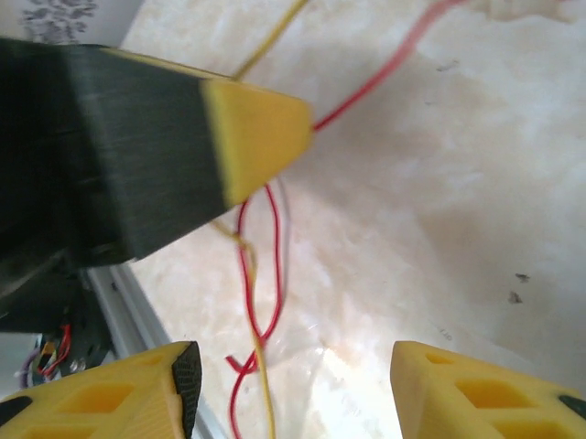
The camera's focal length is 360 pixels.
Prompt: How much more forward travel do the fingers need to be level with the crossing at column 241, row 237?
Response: Roughly 146 mm

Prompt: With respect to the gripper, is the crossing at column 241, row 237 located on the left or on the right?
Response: Left

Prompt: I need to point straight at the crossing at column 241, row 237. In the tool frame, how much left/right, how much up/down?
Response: Left by 35 mm and down by 42 mm

